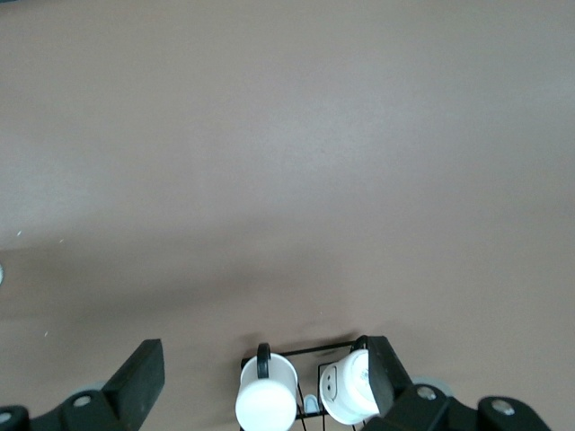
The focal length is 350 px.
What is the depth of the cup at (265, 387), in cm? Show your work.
Physical span ≈ 8.6 cm
Opposite edges: (240, 387), (296, 387)
Span in pixels = 296 - 240 = 56 px
Distance from the camera = focal length * physical span / span in pixels = 350 * 8.6 / 56 = 53.8 cm
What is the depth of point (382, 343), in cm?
13.8
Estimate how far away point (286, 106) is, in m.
0.579
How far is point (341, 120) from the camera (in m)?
0.585
